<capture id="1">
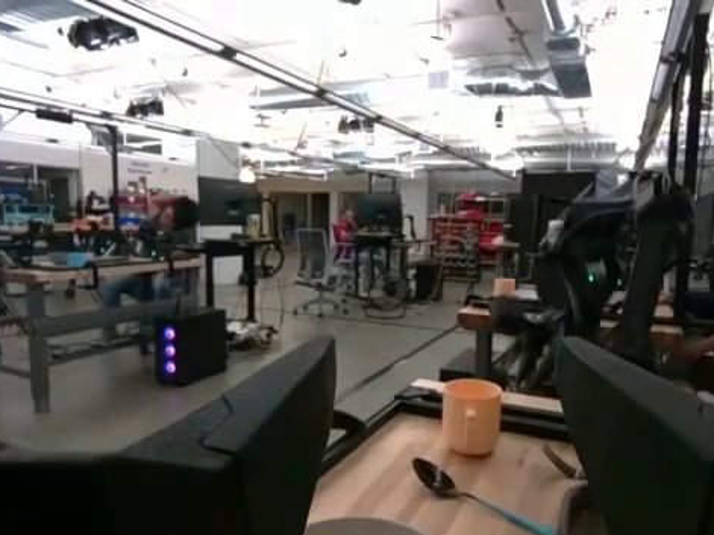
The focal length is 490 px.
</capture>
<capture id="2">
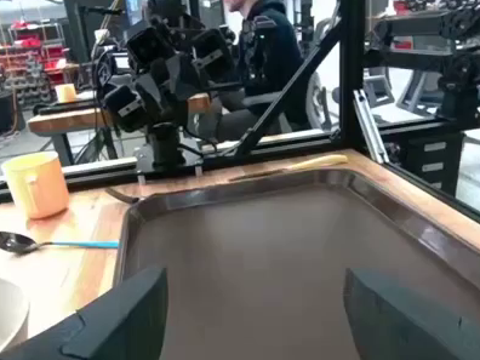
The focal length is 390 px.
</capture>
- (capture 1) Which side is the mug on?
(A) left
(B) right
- B
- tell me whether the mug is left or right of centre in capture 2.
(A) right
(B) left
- B
